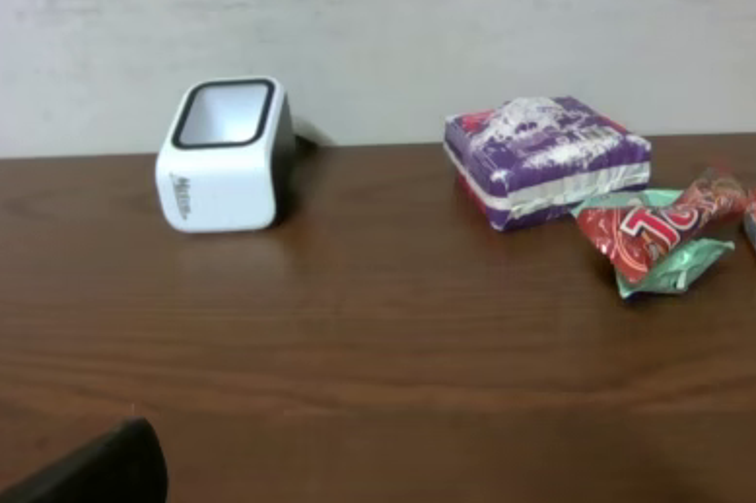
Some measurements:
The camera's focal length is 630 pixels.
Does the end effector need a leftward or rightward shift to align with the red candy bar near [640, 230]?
Right
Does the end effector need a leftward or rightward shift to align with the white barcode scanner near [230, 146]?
Left
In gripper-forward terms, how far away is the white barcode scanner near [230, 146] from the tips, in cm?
38.8cm
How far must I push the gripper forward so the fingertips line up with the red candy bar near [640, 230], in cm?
24.7cm
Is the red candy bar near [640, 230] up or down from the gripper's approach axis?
Down
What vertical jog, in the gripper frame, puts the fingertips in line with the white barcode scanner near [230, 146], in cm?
Down 6.6cm
